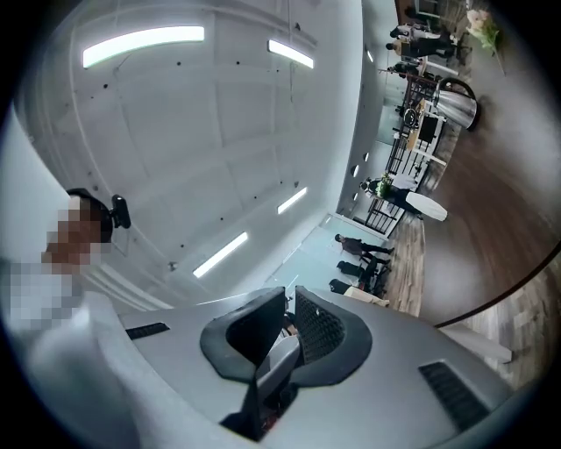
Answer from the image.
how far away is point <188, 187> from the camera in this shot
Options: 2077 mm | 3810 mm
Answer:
2077 mm
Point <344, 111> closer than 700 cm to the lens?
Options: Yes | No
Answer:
Yes
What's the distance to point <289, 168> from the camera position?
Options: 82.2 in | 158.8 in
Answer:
158.8 in
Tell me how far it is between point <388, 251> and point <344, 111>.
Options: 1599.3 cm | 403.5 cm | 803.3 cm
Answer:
403.5 cm
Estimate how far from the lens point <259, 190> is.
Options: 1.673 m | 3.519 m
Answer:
3.519 m
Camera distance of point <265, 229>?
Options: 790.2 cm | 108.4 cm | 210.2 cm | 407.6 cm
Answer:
407.6 cm
